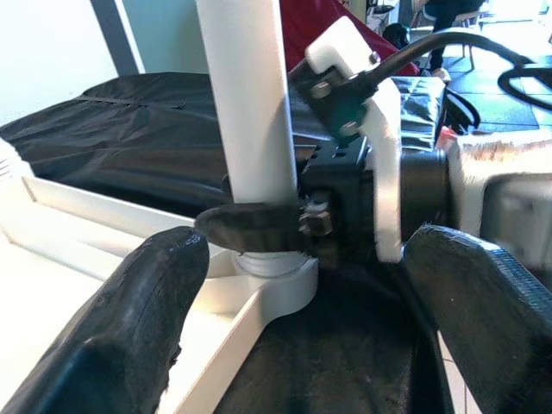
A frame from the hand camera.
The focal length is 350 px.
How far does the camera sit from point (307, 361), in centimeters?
I'd estimate 17.7 cm.
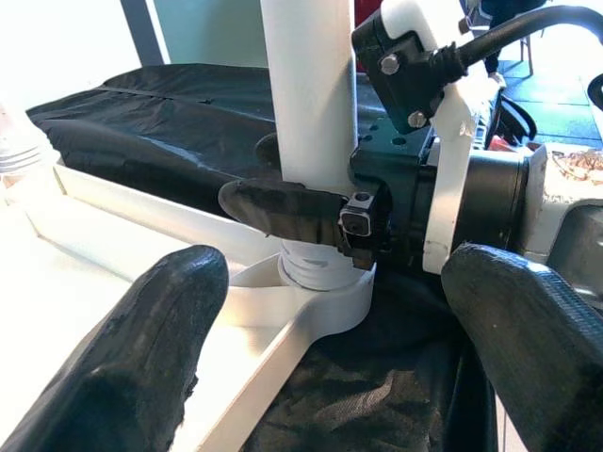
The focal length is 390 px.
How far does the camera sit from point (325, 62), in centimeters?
I'd estimate 13.4 cm.
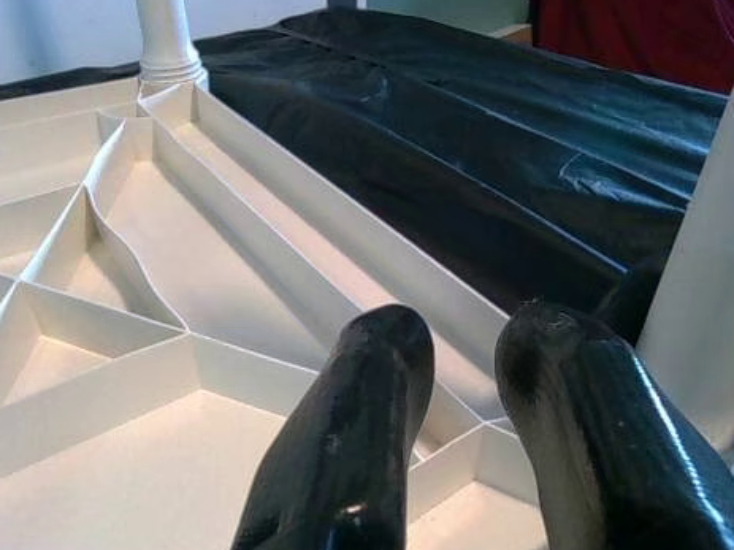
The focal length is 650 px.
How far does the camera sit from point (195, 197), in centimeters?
I'd estimate 37.8 cm.
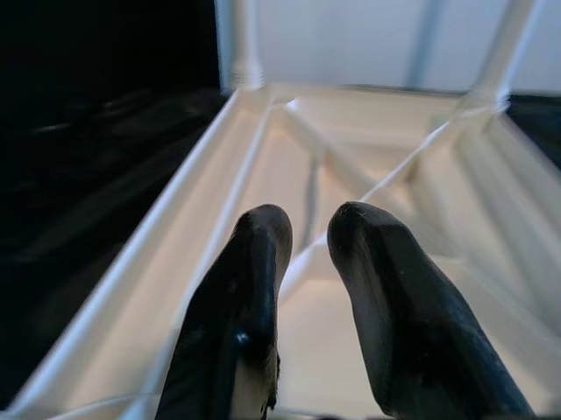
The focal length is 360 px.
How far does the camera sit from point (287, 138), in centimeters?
I'd estimate 38.8 cm.
